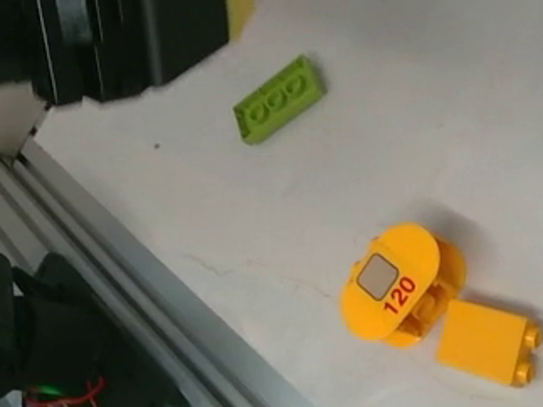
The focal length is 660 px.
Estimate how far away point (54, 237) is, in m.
0.567
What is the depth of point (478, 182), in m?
0.345
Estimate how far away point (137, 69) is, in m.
0.252
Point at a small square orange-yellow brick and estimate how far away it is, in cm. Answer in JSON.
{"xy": [488, 342], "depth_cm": 30.0}
